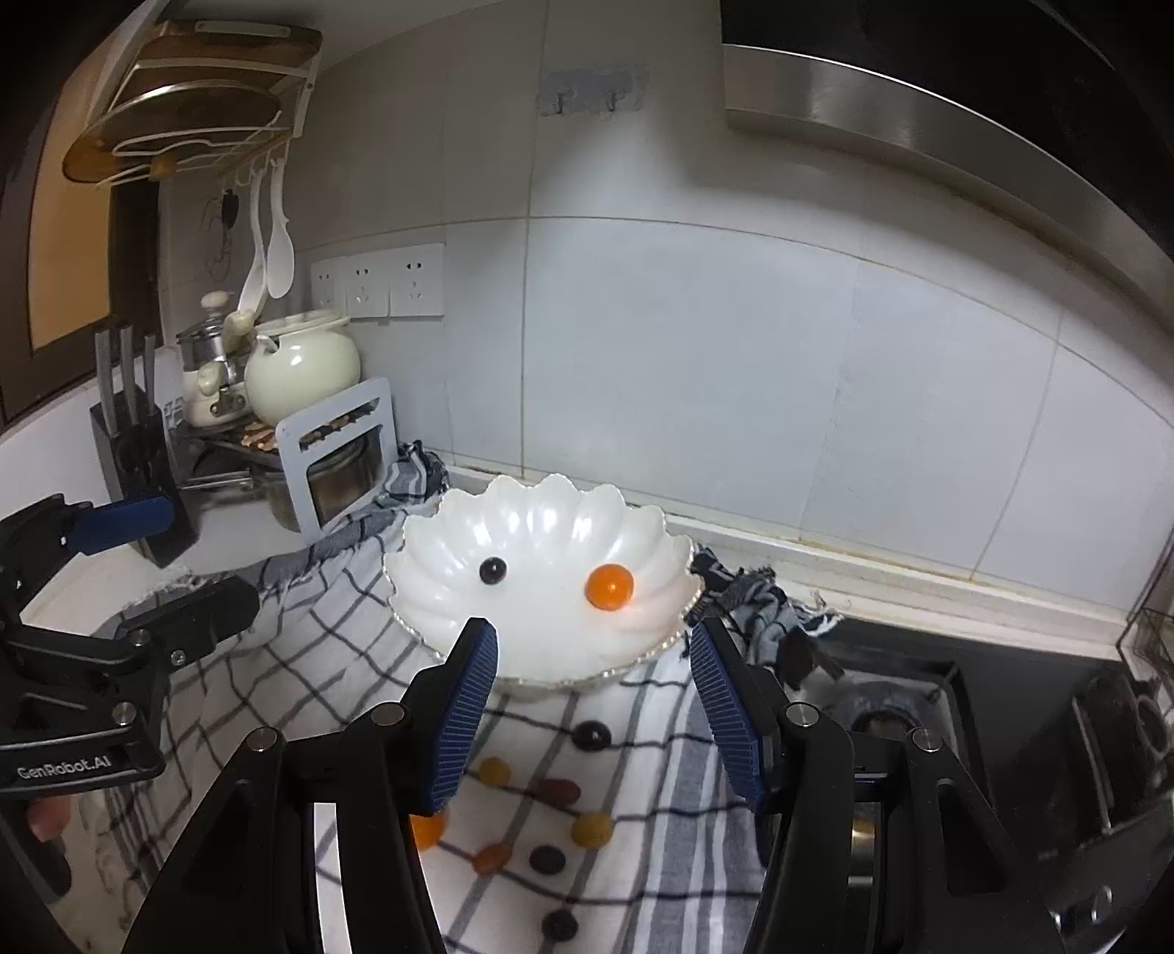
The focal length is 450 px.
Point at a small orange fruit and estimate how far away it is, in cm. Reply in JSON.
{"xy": [610, 585], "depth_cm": 41.8}
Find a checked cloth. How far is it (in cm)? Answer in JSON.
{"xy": [316, 646], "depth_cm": 35.7}
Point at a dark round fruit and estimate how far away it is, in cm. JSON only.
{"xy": [492, 569], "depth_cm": 43.8}
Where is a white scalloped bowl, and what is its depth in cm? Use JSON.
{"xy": [456, 580], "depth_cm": 43.5}
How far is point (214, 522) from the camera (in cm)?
50.1
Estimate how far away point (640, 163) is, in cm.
34.4
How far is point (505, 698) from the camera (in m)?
0.342
